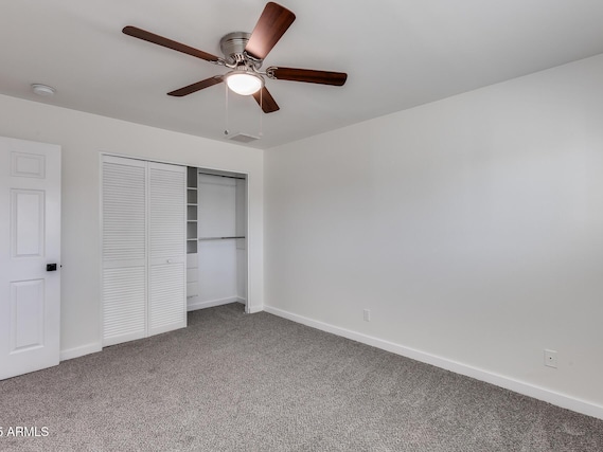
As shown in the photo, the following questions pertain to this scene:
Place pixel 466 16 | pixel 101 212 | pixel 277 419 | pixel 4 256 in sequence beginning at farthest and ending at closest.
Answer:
pixel 101 212 > pixel 4 256 > pixel 277 419 > pixel 466 16

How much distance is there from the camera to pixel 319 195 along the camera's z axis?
400cm

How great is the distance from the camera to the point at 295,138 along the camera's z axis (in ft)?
13.8

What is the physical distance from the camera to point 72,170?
3.27 meters

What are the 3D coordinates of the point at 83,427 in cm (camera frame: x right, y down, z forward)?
(-142, 131, 211)

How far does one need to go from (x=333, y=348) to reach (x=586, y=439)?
2.04 meters

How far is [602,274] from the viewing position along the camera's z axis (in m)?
2.09

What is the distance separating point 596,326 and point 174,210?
422cm

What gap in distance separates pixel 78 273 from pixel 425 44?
3715mm

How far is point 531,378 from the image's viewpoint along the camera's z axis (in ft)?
7.75

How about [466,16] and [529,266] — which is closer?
[466,16]

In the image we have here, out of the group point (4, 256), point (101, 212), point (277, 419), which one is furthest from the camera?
point (101, 212)

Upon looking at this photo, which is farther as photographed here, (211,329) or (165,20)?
(211,329)

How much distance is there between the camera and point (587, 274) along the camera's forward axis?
214 centimetres

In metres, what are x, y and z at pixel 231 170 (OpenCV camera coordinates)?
(-0.99, -0.78, 4.53)

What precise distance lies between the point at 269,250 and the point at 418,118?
2.75 m

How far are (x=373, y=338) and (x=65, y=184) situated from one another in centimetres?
354

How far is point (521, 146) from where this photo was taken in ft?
7.92

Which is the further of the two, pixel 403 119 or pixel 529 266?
pixel 403 119

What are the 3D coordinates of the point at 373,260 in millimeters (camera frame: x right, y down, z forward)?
(788, 381, 3417)

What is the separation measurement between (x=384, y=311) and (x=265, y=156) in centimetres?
287

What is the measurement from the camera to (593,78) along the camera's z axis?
83.4 inches

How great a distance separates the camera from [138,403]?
7.79 ft
